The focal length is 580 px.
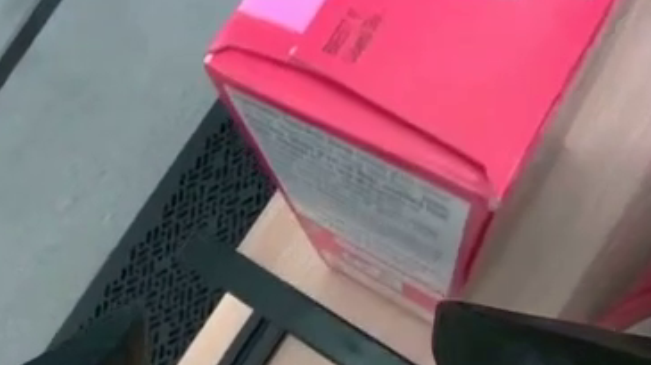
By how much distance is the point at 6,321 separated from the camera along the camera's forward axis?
4.231ft

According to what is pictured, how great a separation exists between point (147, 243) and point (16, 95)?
113.5 cm

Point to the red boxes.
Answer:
(444,66)

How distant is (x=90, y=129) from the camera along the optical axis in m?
1.454

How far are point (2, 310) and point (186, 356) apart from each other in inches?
48.00

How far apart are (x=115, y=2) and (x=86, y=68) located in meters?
0.213

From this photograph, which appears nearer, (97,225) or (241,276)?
(241,276)

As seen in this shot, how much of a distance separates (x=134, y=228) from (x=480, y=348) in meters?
0.650

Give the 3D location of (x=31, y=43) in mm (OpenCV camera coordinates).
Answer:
(-854, -407, 1600)

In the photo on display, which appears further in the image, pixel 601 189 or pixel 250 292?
pixel 601 189

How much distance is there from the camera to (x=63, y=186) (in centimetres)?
140.5

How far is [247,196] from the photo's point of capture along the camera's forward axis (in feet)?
2.230

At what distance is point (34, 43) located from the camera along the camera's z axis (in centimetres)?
159.5

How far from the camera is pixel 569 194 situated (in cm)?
18.7

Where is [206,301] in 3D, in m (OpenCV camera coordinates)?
(-0.136, 0.135, 0.635)

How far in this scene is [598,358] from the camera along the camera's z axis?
0.075m

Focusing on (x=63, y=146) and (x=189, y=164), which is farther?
(x=63, y=146)

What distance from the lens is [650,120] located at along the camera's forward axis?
19.3 centimetres
